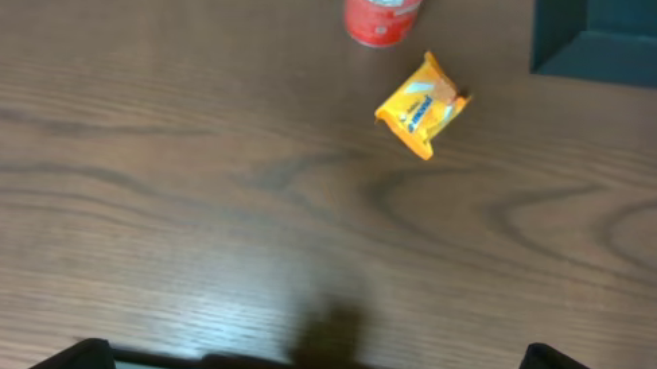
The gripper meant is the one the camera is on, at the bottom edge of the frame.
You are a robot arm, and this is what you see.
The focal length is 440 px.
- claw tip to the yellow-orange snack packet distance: 322 millimeters.
